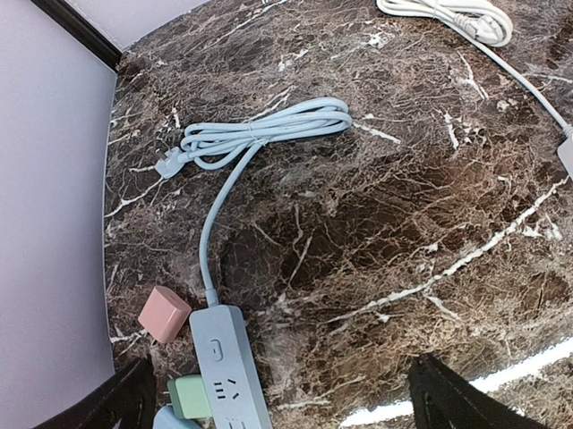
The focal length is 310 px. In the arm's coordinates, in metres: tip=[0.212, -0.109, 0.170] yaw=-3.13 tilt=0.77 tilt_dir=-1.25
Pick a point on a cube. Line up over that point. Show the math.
Cube: at (166, 312)
Spot straight below the gripper: (340, 335)
Offset right in the picture ≈ -0.158 m
Offset up in the picture ≈ 0.018 m
Picture right, in the arm's axes = (cos(yaw), sin(yaw)) = (cos(-3.13), sin(-3.13)) = (-1.000, -0.012)
Picture up, in the arm's axes = (-sin(yaw), cos(yaw)) = (0.012, -1.000)
Move = offset right × picture right + offset up × picture up = -0.158 × (-1.000, -0.012) + 0.018 × (0.012, -1.000) = (0.158, -0.016) m
Target = tip + move = (0.212, -0.109) + (0.158, -0.016) = (0.370, -0.125) m
Distance to move = √(0.158² + (-0.016)²) = 0.159 m
Lined up before moving (within 0.02 m)? 0.159 ≥ 0.02, so no
